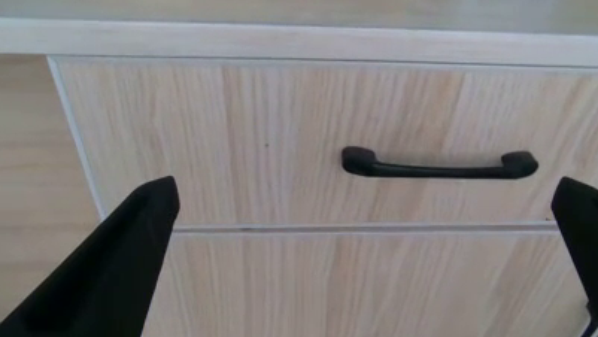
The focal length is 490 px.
Question: How far away from the viewer does the surface at [60, 251] sit?
Answer: Approx. 1.101 m.

Question: What's the camera depth reading for the drawer handle at pixel [440, 173]?
Answer: Approx. 0.299 m.

Question: Along the viewing direction, how far away is the surface at [128, 57]?
Answer: Approx. 0.267 m.

Question: Distance from camera to the surface at [385, 236] minus distance to the surface at [373, 112]: what is it?
Answer: Approx. 0.067 m.

Question: Along the viewing direction, how far away is the surface at [306, 191]?
Answer: Approx. 0.325 m.

